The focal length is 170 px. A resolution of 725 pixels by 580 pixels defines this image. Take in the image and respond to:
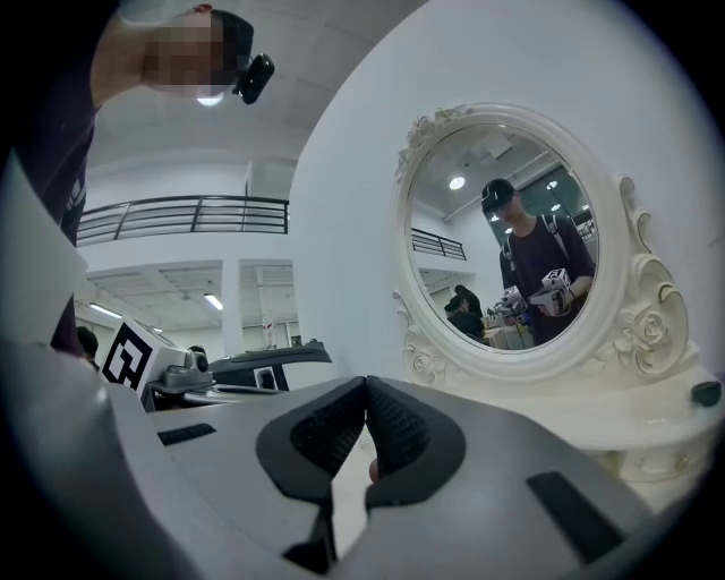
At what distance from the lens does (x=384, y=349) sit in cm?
67.0

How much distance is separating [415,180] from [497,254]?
340mm

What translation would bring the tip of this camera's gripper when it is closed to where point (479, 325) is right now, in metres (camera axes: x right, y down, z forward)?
(0.286, 0.028, 0.265)

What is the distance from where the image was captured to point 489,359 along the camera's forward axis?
0.300 meters

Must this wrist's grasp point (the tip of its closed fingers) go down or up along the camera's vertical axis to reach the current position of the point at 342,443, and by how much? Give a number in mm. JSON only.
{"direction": "down", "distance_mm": 30}

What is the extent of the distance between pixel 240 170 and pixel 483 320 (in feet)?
14.921

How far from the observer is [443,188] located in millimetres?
422

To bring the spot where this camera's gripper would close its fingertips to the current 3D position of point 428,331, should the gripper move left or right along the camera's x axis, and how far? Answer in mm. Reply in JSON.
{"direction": "right", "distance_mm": 173}

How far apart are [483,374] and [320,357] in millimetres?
659

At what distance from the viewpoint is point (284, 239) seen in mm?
2468

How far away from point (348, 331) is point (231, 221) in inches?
113.54

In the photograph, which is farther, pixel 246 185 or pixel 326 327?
pixel 246 185

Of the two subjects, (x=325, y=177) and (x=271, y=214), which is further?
(x=271, y=214)

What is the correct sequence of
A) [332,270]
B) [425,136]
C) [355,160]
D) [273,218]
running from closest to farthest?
[425,136]
[355,160]
[332,270]
[273,218]

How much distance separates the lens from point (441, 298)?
456 millimetres

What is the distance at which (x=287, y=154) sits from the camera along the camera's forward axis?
9.540ft

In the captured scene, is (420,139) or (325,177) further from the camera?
(325,177)

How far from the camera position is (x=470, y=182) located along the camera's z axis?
35.7 cm

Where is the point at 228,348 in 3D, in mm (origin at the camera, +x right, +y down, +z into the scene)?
(-1651, 670, 1685)

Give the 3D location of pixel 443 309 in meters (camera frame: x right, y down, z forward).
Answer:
(0.214, 0.048, 0.449)

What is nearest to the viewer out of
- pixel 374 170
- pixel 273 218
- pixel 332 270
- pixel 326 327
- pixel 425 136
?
pixel 425 136

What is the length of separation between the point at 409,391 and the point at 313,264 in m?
1.476

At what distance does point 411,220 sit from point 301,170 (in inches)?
85.34

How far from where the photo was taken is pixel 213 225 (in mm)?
2110

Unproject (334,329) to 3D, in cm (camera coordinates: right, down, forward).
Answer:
(-20.5, 24.1, 110.8)

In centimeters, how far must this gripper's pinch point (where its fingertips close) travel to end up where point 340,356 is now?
104.0

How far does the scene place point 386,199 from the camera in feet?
1.935
